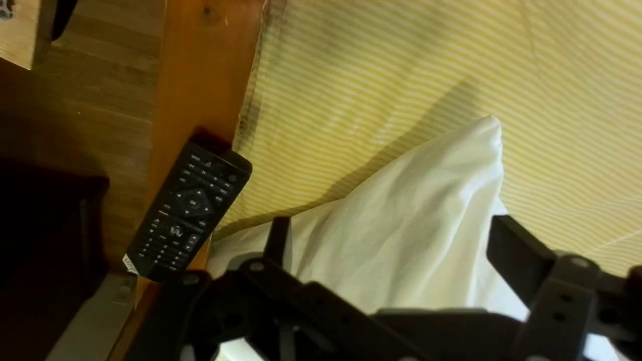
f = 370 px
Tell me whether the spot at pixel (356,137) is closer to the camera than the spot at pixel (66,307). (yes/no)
yes
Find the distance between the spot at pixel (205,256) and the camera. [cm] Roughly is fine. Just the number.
38
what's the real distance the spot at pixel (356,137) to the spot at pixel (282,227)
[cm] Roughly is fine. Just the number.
28
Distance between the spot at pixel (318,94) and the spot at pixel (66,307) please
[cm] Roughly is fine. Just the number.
153
